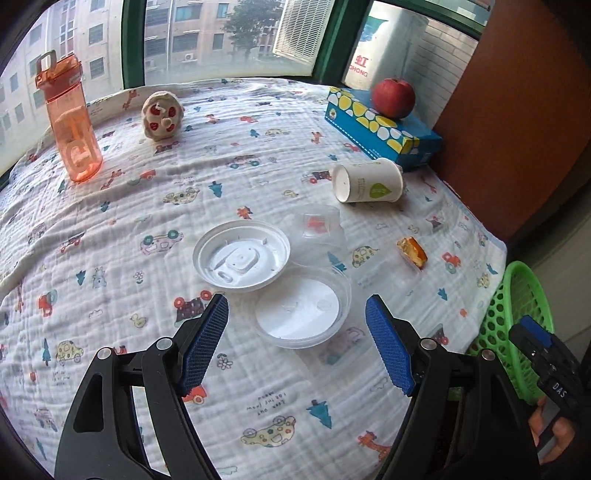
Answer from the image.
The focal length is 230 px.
Q1. teleop here, will the tipped paper cup @ (x=367, y=182) fit between the pads at 0.04 m open?
A1. nope

Q2. Q: distance between the blue tissue box @ (x=384, y=129) and the apple @ (x=392, y=98)? Use m.
A2. 0.066 m

Q3. Quick one: depth of the blue tissue box @ (x=384, y=129)? Use m.
A3. 0.350 m

Q4. Taking depth into account, what's the distance between the small plush toy @ (x=162, y=115) and the food scrap @ (x=412, y=251)? Use m.
A4. 0.428 m

Q5. Order the tipped paper cup @ (x=367, y=182) and the apple @ (x=392, y=98) by distance to the camera: which is closest?
A5. the tipped paper cup

